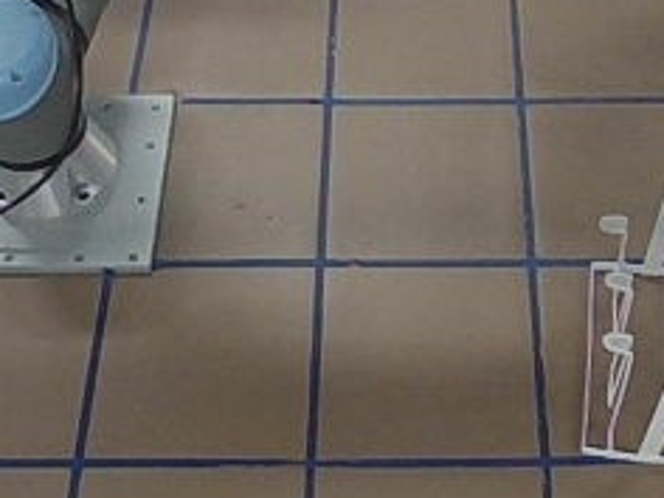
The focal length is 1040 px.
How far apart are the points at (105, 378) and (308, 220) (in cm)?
28.9
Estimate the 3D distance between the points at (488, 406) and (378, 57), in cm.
51.0
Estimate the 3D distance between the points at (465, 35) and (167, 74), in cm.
38.6
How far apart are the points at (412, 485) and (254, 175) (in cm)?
43.6
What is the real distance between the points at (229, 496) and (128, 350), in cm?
20.7
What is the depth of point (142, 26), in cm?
135.9
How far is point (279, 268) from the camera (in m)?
1.178
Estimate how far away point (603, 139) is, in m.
1.267
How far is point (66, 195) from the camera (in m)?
1.170
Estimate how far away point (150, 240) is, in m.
1.187
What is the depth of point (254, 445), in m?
1.072
